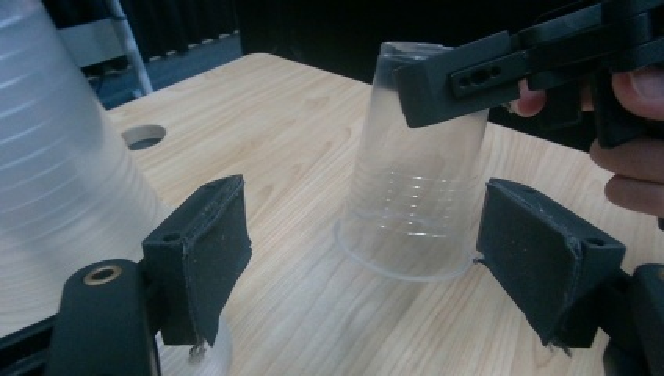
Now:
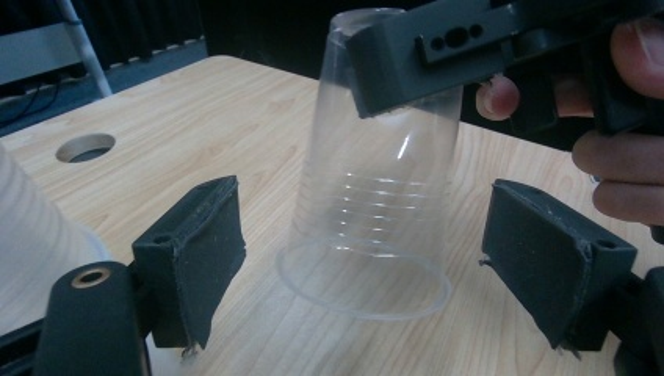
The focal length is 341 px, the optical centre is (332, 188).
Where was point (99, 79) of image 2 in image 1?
[140, 71]
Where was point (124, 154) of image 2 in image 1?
[174, 144]
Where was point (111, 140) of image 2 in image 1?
[163, 131]
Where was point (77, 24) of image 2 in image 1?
[122, 19]
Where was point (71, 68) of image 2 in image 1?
[115, 60]
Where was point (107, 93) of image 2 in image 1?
[147, 85]
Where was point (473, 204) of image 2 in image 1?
hidden
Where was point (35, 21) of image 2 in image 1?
[85, 16]
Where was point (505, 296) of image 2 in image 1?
hidden
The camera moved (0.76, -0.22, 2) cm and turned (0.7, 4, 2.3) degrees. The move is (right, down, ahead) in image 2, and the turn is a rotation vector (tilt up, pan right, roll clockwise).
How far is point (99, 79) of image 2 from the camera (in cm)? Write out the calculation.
In image 1: (140, 71)
Lens distortion: small
With the camera's turn undone = (140, 71) rotated by (-0.7, -4, -2.3) degrees = (103, 79)
Shift in x = 103 − 99 = 4 px, too small to triangulate
Depth ≈ 145.0 cm
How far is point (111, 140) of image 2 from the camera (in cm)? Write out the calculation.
In image 1: (163, 131)
Lens distortion: small
With the camera's turn undone = (163, 131) rotated by (-0.7, -4, -2.3) degrees = (130, 141)
Shift in x = 130 − 111 = 19 px
Pixels from centre = 130 − 332 = -202 px
Depth = (focal length × move right − pixels from centre × move ahead) / shift = (341 × 0.76 − (-202) × 2) / 19 = (259.16 − (-404)) / 19 = 663.16 / 19 = 34.9 cm
